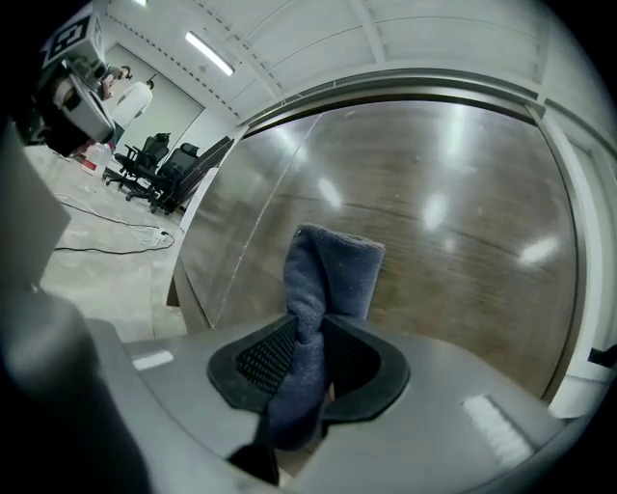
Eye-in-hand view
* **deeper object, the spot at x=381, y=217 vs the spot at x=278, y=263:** The spot at x=278, y=263.
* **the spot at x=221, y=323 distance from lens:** 17 centimetres.
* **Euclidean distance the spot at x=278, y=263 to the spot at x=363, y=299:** 9 centimetres.
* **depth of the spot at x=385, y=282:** 9 centimetres.
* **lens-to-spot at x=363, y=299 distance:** 10 centimetres.
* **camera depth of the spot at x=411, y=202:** 10 centimetres.
